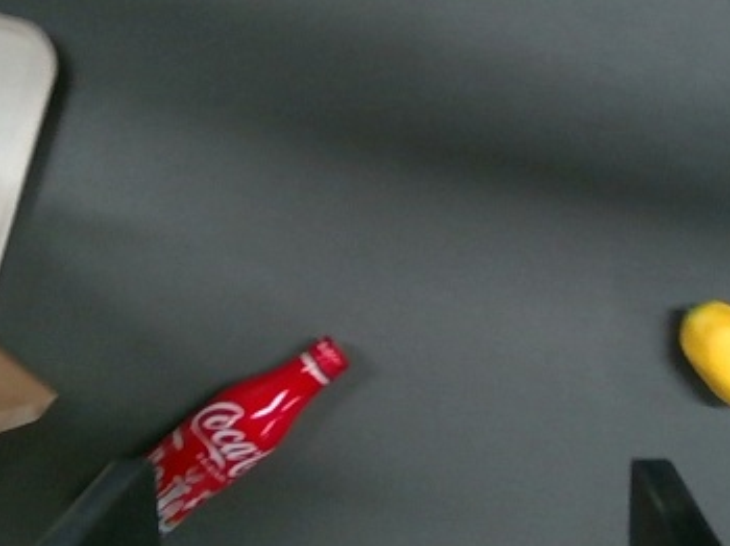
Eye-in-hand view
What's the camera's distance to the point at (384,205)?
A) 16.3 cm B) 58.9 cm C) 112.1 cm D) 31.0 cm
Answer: B
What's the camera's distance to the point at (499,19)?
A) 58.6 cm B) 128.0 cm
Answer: A
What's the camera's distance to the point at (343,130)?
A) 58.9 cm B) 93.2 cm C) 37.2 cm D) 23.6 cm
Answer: A
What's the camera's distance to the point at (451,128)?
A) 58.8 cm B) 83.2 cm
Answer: A
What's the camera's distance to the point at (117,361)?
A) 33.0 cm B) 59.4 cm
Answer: B
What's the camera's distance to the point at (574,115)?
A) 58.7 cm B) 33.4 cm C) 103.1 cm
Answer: A
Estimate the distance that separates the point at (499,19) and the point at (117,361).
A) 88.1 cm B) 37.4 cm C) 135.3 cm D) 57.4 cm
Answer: B
